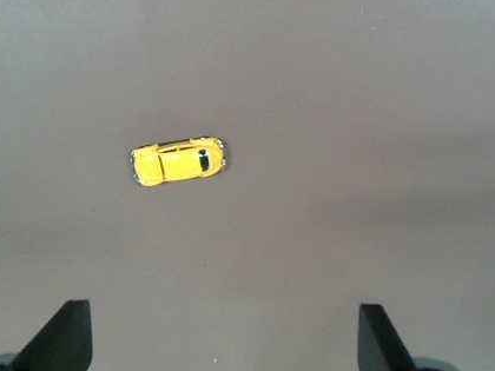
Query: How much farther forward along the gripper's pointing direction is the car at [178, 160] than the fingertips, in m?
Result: 0.365 m from the fingertips.
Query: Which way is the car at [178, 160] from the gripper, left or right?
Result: Confirmed: left.
